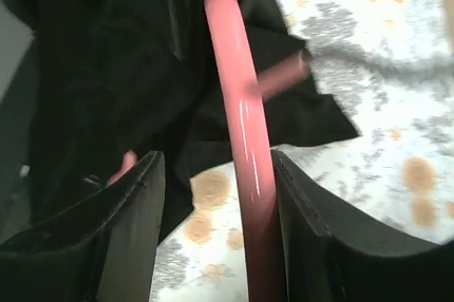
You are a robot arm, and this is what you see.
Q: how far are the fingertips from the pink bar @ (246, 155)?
I'd put it at 37 mm.
